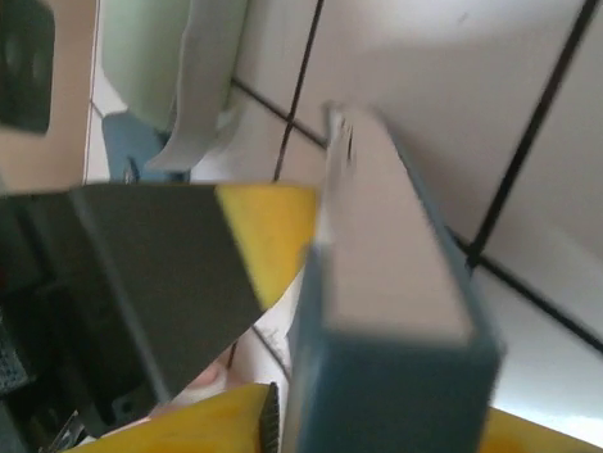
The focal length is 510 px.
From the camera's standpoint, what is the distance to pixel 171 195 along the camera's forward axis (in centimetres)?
12.5

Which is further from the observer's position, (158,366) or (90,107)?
(90,107)

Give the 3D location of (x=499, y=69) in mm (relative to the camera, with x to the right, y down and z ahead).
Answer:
(51, -41, 129)

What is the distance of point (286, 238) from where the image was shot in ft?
0.451

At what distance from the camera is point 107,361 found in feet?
0.433

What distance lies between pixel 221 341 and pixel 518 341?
0.077m

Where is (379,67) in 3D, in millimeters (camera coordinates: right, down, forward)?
(25, -52, 164)

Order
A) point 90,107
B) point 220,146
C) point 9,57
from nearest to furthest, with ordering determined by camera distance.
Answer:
point 9,57 → point 220,146 → point 90,107

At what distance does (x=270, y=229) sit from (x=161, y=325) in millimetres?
36

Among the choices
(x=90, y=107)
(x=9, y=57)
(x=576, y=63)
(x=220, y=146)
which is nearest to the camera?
(x=576, y=63)

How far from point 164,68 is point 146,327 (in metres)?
0.132

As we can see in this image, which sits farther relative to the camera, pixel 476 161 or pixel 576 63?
pixel 476 161

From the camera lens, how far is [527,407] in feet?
0.428

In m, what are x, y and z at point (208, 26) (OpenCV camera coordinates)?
(-0.039, -0.084, 0.212)

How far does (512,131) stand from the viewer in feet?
0.419

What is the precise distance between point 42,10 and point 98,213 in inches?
2.85

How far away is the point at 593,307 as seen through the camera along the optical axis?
0.115 metres

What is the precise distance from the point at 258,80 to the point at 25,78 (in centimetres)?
10.3

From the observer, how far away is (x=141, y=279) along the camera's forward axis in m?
0.124

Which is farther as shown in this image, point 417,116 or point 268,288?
point 417,116

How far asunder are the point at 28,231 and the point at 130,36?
128mm

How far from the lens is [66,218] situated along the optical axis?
0.415 ft

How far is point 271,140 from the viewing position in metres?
0.220
